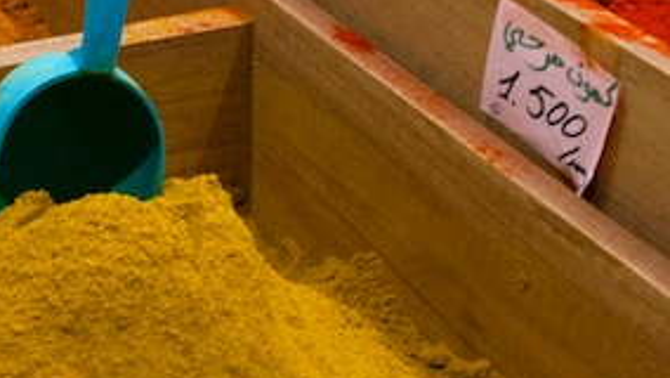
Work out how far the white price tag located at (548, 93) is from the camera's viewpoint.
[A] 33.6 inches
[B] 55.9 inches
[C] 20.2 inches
B
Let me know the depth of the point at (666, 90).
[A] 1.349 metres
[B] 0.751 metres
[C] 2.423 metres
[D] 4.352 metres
A
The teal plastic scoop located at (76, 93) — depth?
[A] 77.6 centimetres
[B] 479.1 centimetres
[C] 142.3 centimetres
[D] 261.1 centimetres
C
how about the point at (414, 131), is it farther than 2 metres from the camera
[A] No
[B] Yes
A
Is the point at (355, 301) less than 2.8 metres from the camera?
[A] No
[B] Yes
B
